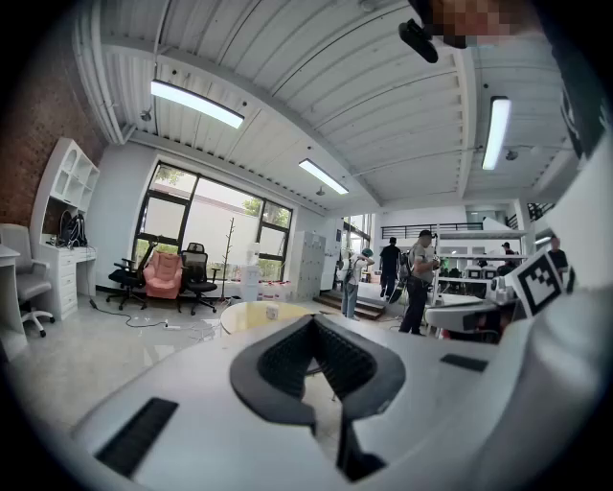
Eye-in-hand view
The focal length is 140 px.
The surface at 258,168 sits 284 centimeters from the camera.
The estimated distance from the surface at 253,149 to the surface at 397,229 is 562 centimeters.
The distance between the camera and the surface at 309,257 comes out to 382 centimeters.
